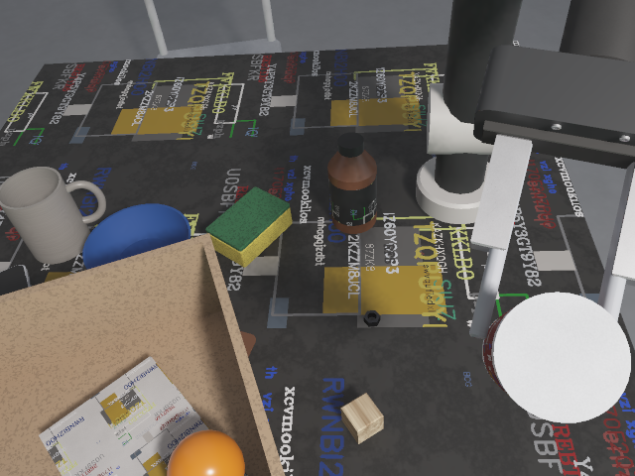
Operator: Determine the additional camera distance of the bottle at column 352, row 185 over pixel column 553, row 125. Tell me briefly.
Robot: Depth difference is 14.6 in.
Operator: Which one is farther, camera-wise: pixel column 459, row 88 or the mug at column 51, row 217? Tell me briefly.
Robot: The more distant is the mug at column 51, row 217.
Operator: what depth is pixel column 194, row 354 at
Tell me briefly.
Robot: 25.0 in, roughly.
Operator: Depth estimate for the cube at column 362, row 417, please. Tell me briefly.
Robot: That's 21.4 in.
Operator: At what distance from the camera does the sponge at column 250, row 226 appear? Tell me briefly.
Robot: Roughly 28.1 in from the viewpoint.
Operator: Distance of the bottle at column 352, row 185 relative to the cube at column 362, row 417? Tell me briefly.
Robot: Approximately 10.5 in.
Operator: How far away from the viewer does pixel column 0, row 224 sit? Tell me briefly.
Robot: I'd say 31.7 in.
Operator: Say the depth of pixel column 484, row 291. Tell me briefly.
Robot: Approximately 12.5 in.
